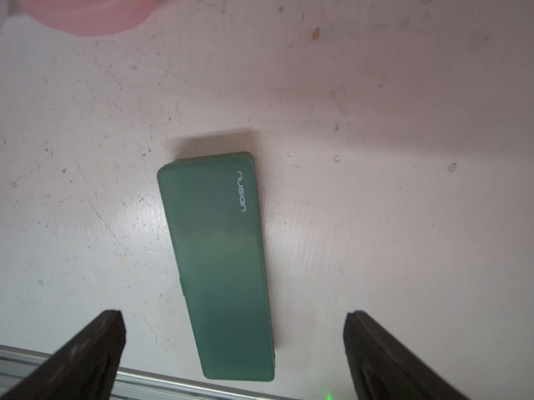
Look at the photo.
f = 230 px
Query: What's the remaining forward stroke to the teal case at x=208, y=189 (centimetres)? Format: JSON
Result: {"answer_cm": 8.1}
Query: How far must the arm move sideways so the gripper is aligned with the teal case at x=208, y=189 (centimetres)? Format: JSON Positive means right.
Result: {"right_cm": -2.1}
